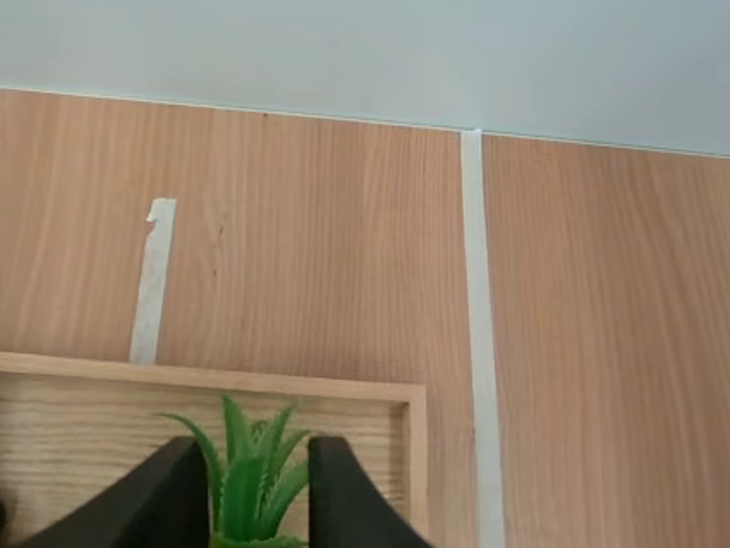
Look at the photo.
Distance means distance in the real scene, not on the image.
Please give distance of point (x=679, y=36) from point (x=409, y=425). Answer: 21.8 centimetres
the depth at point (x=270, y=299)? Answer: 33.0 centimetres
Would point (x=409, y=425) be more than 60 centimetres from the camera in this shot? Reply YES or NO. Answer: NO
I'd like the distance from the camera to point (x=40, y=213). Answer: 32.9 centimetres
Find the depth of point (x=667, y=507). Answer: 32.1 centimetres
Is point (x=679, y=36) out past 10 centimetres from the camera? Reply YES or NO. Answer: YES
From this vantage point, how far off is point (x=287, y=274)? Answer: 33.6 centimetres
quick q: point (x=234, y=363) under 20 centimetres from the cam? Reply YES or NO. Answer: NO
